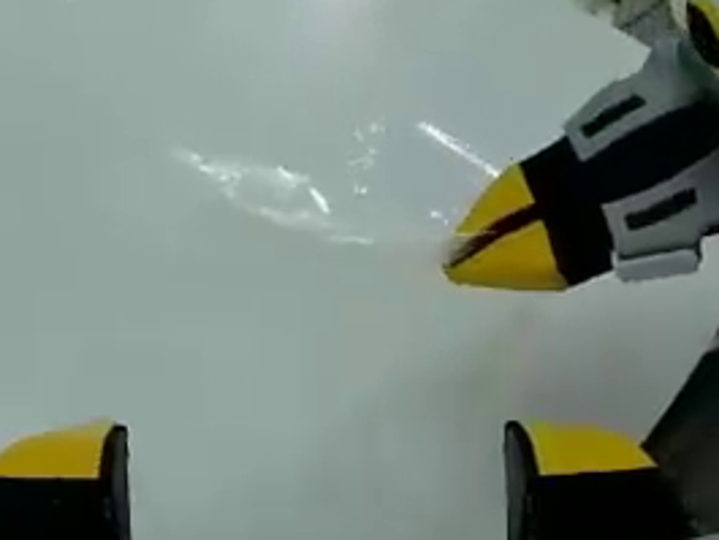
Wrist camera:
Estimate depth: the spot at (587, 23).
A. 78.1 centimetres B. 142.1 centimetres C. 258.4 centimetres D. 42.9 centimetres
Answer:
A
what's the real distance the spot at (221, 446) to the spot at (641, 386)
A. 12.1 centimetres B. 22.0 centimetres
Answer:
B
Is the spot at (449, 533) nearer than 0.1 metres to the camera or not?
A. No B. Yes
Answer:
A
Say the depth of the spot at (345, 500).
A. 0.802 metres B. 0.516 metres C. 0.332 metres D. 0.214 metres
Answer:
D
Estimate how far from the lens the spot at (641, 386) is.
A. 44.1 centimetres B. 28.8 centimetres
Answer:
B
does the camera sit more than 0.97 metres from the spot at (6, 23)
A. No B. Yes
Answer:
A
